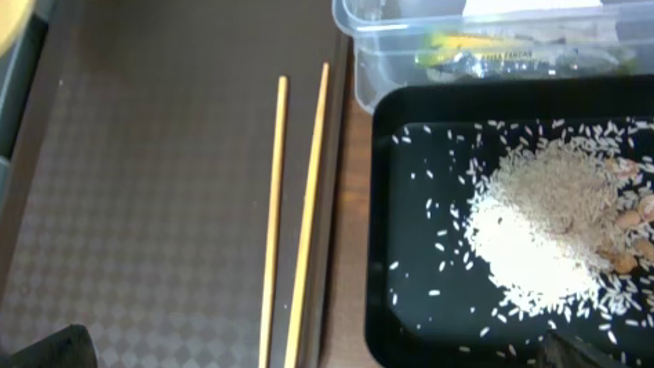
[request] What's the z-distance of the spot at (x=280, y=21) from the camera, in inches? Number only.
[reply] 15.4
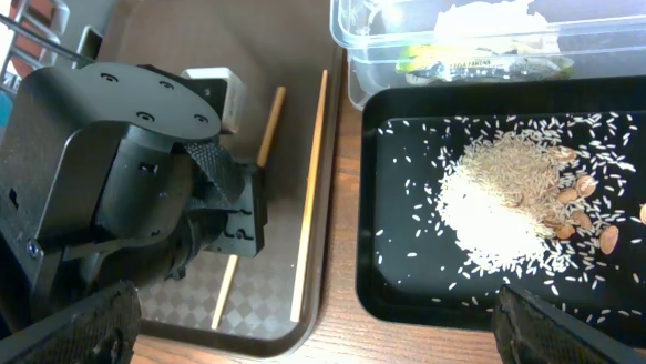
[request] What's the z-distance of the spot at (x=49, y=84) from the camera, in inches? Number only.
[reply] 4.7
